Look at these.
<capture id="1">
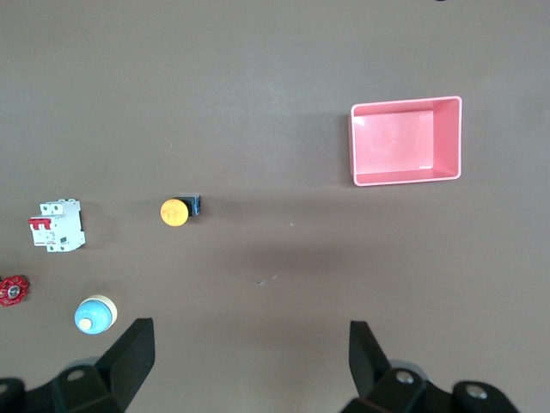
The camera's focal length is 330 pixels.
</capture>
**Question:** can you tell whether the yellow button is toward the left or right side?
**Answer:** left

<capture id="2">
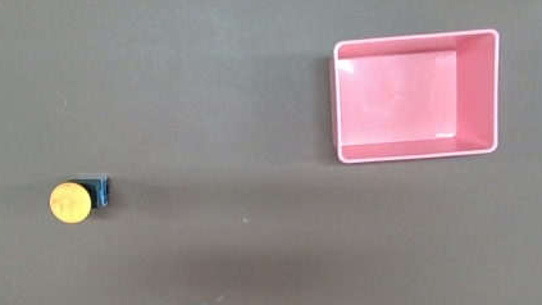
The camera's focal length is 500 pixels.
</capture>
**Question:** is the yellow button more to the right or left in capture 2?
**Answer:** left

